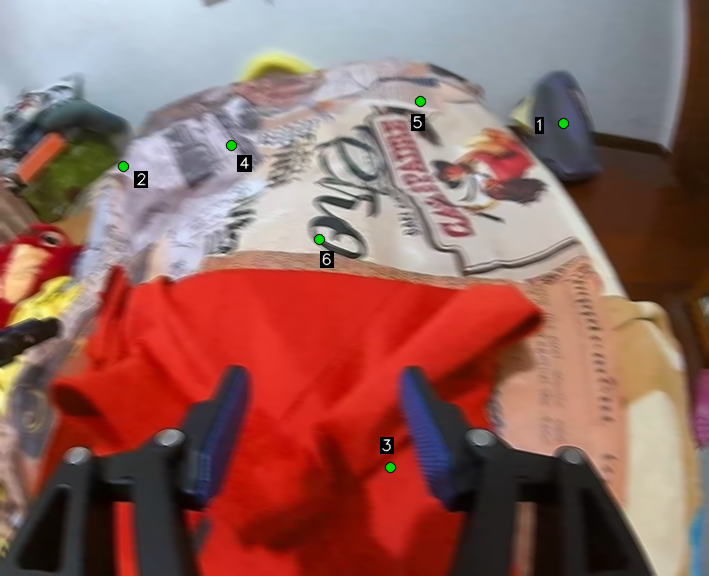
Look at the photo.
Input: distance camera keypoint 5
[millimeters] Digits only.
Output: 468
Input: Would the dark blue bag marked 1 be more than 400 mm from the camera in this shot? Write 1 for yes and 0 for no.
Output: 1
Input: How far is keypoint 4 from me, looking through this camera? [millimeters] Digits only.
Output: 512
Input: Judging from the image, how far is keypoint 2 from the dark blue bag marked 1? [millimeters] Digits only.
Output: 1406
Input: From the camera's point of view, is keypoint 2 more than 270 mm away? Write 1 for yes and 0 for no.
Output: 1
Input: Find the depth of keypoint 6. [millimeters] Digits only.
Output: 308
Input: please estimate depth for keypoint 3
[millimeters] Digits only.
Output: 178
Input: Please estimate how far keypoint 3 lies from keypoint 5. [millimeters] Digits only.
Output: 516
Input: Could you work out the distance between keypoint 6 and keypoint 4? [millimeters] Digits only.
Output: 343
